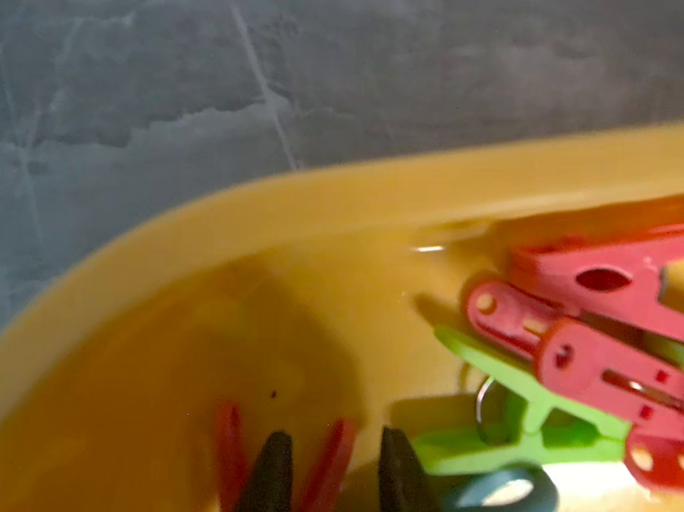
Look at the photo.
Relative to the gripper's fingertips, the grey-blue peg at (500, 498) is positioned 3.5 centimeters right, 1.4 centimeters down and 0.1 centimeters back.
For the fingers to line up with the red peg at (320, 483), the hand should shift 0.5 centimeters left.
In the gripper frame, the vertical correction needed to align with the red peg at (320, 483) is 0.6 centimeters down.
